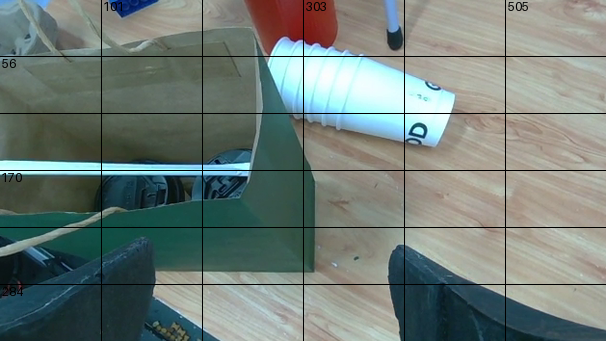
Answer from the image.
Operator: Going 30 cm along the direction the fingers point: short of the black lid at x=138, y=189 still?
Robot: no
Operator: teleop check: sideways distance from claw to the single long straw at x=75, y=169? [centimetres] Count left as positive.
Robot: 15.1
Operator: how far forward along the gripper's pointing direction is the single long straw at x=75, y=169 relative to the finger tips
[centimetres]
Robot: 12.9
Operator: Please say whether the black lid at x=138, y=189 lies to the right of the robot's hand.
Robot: no
